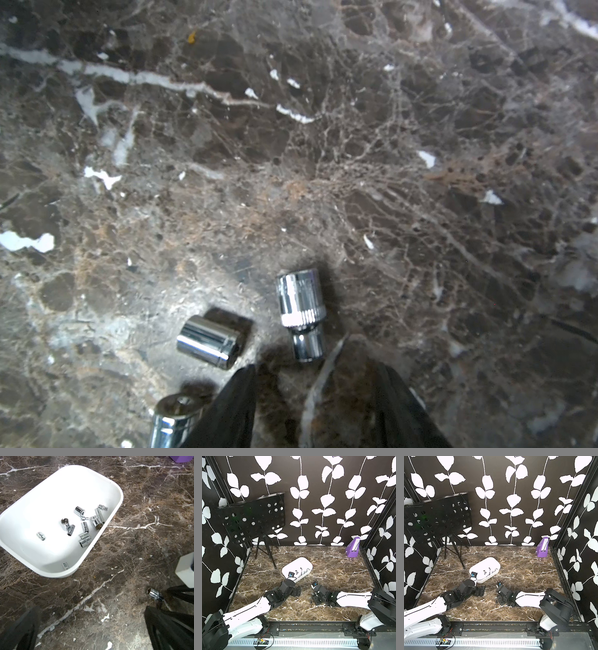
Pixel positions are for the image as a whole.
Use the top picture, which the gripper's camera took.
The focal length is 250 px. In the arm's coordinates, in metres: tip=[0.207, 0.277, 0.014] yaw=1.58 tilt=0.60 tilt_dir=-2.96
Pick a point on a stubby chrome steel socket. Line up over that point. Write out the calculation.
Stubby chrome steel socket: at (301, 309)
Where the gripper would land: (315, 372)
Offset right in the picture ≈ -0.003 m
Offset up in the picture ≈ 0.024 m
Picture right, in the arm's axes = (cos(yaw), sin(yaw)) = (cos(1.58), sin(1.58)) = (-0.009, 1.000)
Picture up, in the arm's axes = (-sin(yaw), cos(yaw)) = (-1.000, -0.009)
Move = offset right × picture right + offset up × picture up = -0.003 × (-0.009, 1.000) + 0.024 × (-1.000, -0.009) = (-0.024, -0.003) m
New position = tip + move = (0.207, 0.277) + (-0.024, -0.003) = (0.183, 0.274) m
Distance to move = √((-0.024)² + (-0.003)²) = 0.024 m
Lined up to begin with (within 0.02 m)? 0.024 ≥ 0.02, so no
